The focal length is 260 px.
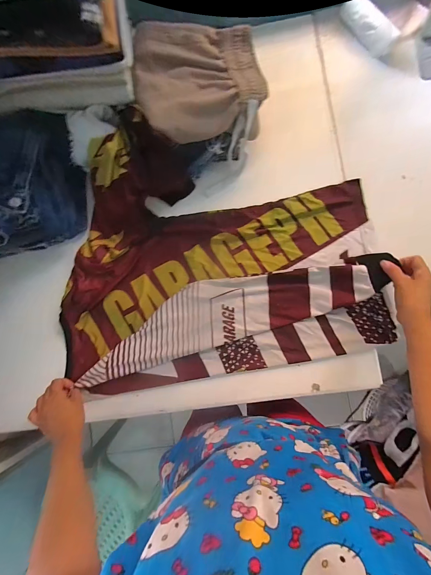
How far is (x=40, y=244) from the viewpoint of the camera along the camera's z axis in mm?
522

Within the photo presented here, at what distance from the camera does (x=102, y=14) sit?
1.175 feet

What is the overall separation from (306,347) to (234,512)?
32.8cm

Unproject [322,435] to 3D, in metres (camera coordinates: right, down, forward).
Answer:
(0.187, 0.259, 0.463)

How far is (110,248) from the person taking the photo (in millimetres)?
547

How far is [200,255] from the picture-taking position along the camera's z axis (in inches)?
21.44

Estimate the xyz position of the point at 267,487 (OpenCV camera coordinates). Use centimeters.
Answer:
(5.4, 20.6, 27.3)

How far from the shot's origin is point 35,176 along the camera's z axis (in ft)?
1.533

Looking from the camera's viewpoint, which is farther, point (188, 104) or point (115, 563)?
point (188, 104)

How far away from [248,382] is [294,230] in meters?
0.317

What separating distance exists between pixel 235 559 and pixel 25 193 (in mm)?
569

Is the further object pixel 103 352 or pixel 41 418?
pixel 103 352

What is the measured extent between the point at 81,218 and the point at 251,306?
409 mm

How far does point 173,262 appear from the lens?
54.9 cm

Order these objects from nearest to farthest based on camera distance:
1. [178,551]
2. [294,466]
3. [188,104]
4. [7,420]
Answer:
[178,551]
[294,466]
[188,104]
[7,420]

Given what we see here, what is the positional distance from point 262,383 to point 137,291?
1.025 feet

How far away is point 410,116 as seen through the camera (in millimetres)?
602

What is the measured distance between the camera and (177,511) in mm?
254

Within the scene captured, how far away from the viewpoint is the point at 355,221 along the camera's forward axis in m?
0.526

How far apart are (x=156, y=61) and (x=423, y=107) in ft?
1.889

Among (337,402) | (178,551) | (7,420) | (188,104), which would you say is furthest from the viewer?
(337,402)

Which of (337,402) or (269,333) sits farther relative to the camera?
(337,402)

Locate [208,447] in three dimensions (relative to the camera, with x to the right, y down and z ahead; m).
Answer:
(-0.010, 0.251, 0.416)
